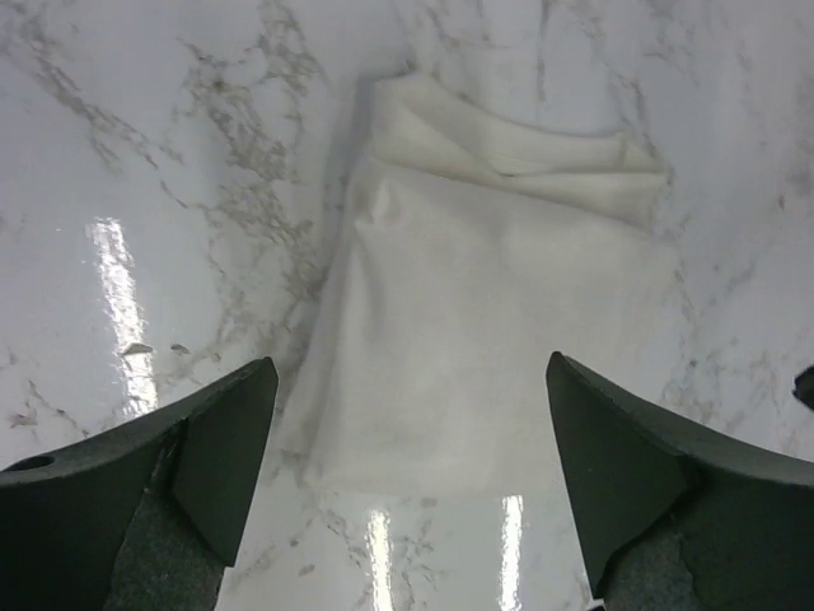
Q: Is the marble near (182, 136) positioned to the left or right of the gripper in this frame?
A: left
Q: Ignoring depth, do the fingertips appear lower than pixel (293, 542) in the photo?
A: no
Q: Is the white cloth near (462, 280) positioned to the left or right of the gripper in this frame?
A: right
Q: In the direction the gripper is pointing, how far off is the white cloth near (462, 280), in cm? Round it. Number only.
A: 10
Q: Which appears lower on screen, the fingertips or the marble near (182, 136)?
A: the fingertips
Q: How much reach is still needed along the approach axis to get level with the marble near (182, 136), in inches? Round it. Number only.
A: 5
